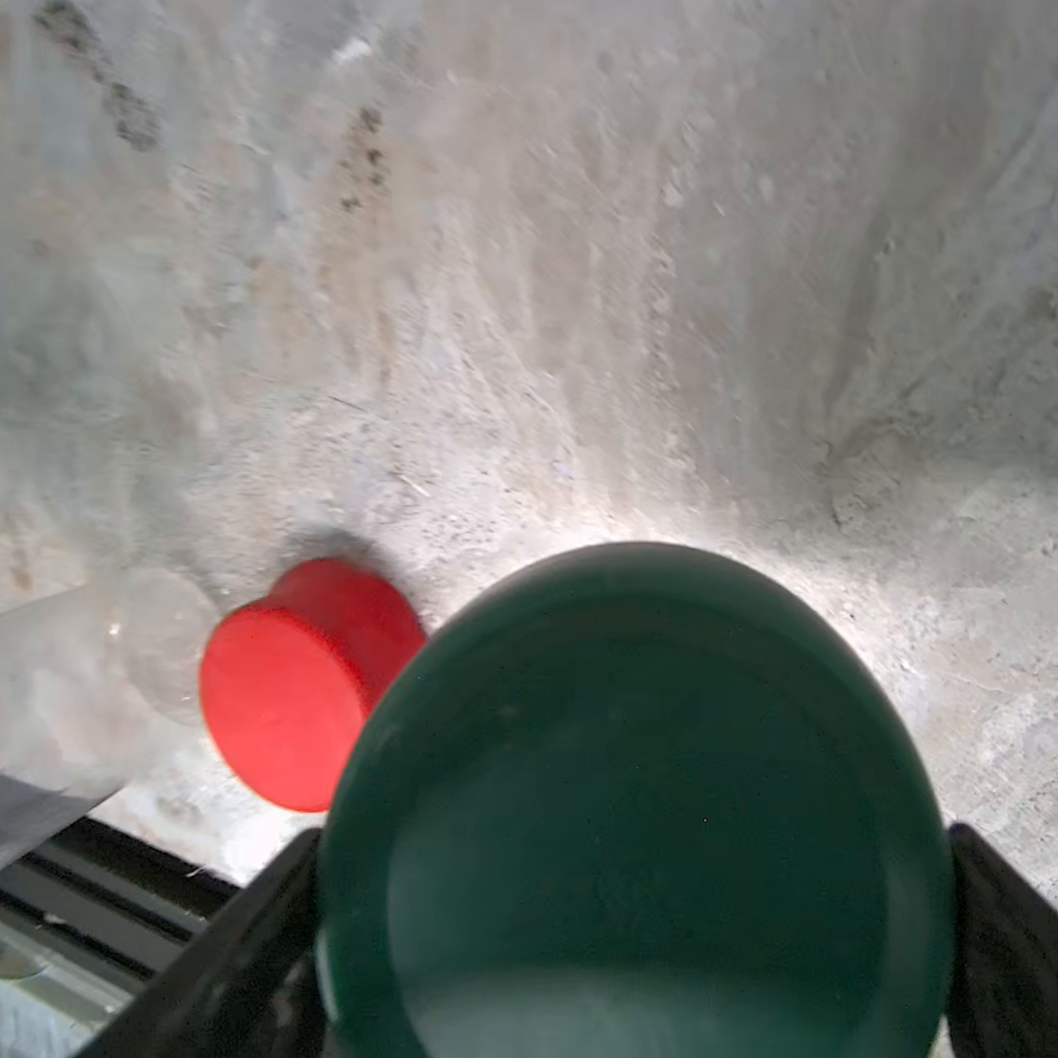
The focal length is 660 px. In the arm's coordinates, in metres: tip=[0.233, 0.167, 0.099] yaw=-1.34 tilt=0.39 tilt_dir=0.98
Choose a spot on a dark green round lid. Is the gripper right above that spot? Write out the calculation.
Dark green round lid: at (636, 883)
Where the gripper would land: (627, 863)
Gap right in the image ≈ 0.005 m
Gap up in the image ≈ 0.010 m (measured in the arm's xy plane; from this camera angle, the point appears below the landing spot)
Image right, in the arm's axes = (cos(yaw), sin(yaw)) = (cos(-1.34), sin(-1.34)) = (0.229, -0.973)
Image up, in the arm's axes = (-sin(yaw), cos(yaw)) = (0.973, 0.229)
Move = gap right × image right + gap up × image up = 0.005 × (0.229, -0.973) + 0.010 × (0.973, 0.229) = (0.011, -0.003) m
New position = tip + move = (0.233, 0.167) + (0.011, -0.003) = (0.244, 0.164) m
Distance to move = √(0.011² + (-0.003)²) = 0.011 m
Lined up (within 0.02 m)? 0.011 < 0.02, so yes
